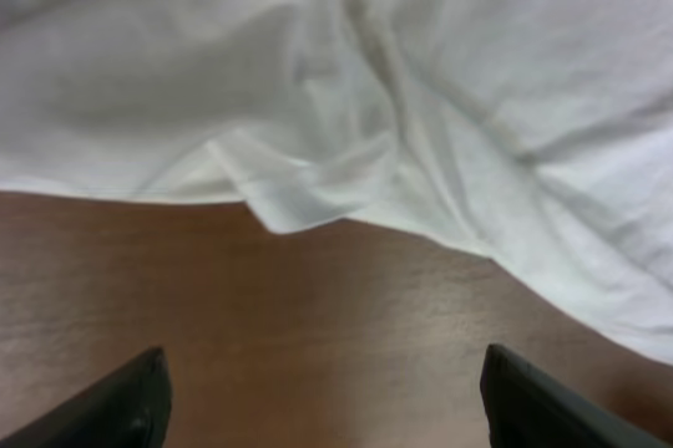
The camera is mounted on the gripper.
From what the wrist cam shows, up or down to be dead-on the cloth seen at (500, 126)? Answer in a sentence.

The gripper, to aim squarely at the cloth seen at (500, 126), must move in the image up.

For alignment with the cloth seen at (500, 126), what lateral step should the arm take, in inches? Answer in a sentence.

The off-center distance of the cloth seen at (500, 126) from the gripper centerline is 3 in to the right.

Along the tool's pointing axis, how far past the tip is the cloth seen at (500, 126), in inches? Answer in a sentence.

The forward offset of the cloth seen at (500, 126) from the gripper's fingertips along the tool axis is 4 in.

